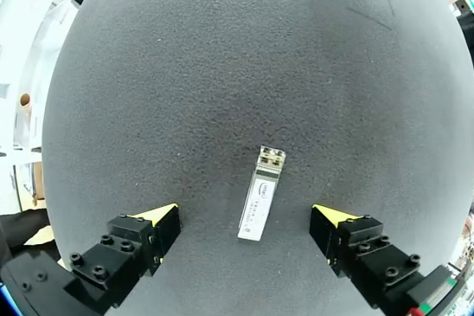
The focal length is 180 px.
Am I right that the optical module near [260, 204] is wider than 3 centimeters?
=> no
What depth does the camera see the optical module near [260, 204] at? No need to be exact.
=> 10 centimeters
